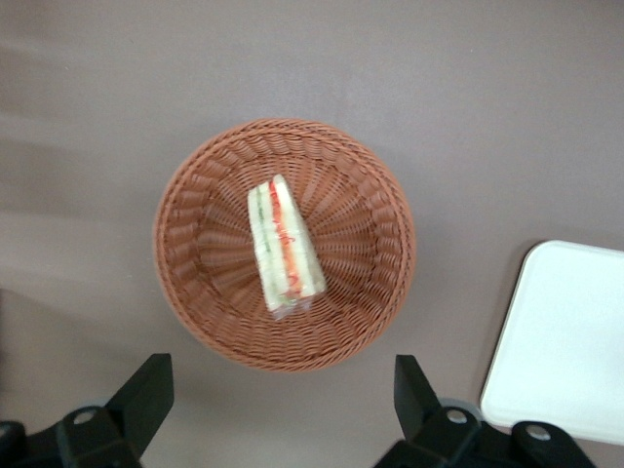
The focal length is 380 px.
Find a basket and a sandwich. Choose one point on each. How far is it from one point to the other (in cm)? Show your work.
Basket: pixel (196, 283), depth ≈ 46.2 cm
Sandwich: pixel (283, 249), depth ≈ 37.6 cm
Offset across the image ≈ 12.2 cm
Depth offset = 46.2 - 37.6 = 8.6 cm
Distance = √(offset across the image² + depth offset²) = √(12.2² + 8.6²) = 14.9 cm
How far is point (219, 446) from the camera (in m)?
0.546
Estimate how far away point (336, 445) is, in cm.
54.3
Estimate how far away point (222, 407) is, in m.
0.532
